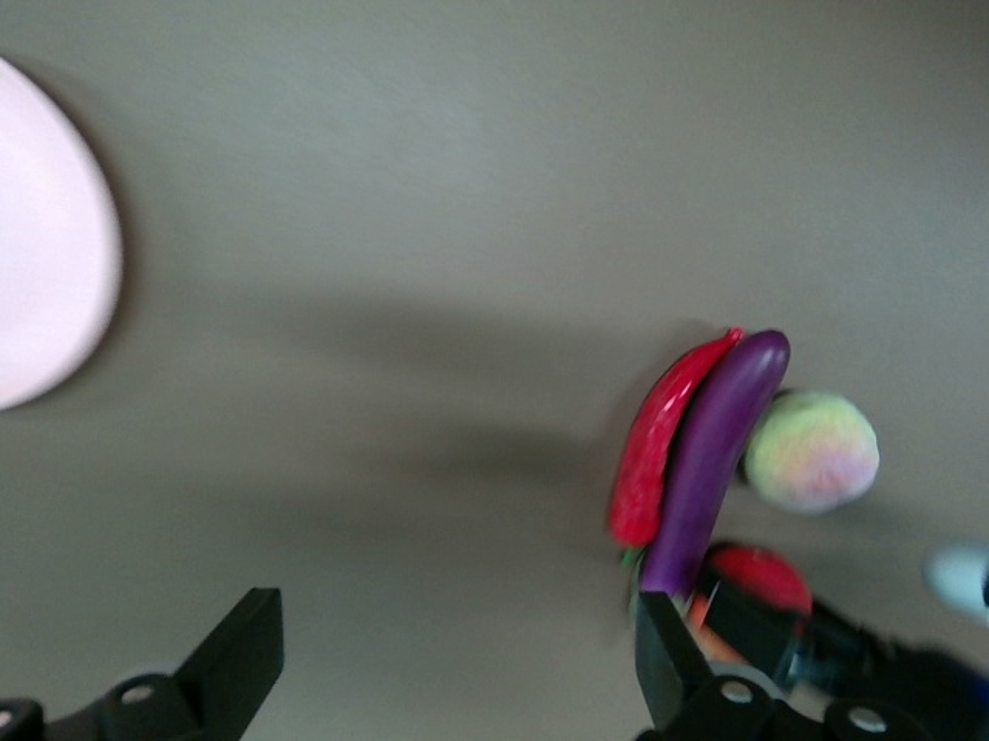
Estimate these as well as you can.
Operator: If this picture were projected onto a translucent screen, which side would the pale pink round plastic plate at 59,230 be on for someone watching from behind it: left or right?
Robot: Right.
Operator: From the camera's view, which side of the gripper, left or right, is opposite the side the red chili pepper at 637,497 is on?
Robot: Left.
